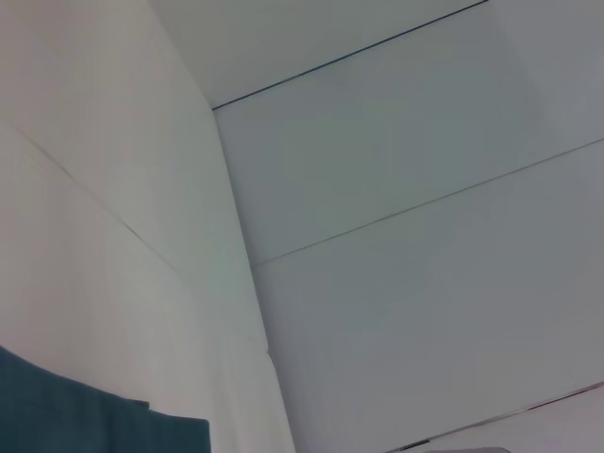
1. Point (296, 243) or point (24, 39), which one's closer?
point (24, 39)
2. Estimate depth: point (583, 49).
42.6 inches
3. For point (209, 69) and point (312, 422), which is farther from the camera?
point (209, 69)
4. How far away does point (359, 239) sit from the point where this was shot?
40.8 inches
